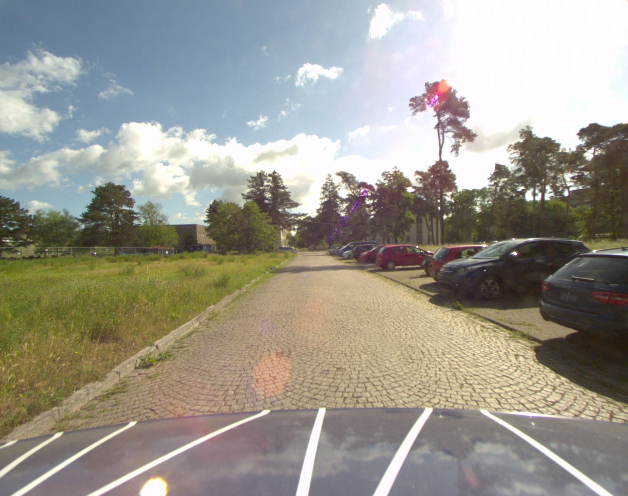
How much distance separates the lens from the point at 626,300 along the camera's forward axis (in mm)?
3650

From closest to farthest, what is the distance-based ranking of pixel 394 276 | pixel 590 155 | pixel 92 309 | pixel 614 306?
pixel 614 306, pixel 92 309, pixel 394 276, pixel 590 155

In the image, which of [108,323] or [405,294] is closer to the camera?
[108,323]

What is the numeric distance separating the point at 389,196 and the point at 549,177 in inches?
1172

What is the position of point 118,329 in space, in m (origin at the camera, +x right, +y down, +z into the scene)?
(-3.26, 1.37, 5.39)

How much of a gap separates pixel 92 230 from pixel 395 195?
7075cm

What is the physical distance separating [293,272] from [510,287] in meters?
12.9

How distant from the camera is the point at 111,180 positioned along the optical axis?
8128 centimetres

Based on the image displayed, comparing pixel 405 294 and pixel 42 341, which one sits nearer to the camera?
pixel 42 341

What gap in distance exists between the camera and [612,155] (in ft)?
150

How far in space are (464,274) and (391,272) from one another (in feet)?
29.3

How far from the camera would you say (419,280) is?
1354 centimetres

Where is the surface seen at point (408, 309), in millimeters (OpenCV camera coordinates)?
(2386, 1546, 7754)

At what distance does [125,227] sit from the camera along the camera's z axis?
3039 inches

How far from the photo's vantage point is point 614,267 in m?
4.17

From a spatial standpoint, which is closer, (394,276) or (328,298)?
(328,298)

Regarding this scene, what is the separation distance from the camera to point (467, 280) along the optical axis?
8139 millimetres

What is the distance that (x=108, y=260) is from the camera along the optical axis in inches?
1440

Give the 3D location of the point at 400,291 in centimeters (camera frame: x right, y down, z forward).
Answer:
(309, 154, 1102)

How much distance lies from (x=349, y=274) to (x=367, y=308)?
28.2 ft

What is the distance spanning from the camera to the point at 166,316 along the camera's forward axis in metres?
6.86

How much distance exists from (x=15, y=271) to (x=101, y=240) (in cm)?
6795

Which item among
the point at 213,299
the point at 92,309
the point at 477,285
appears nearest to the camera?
the point at 92,309
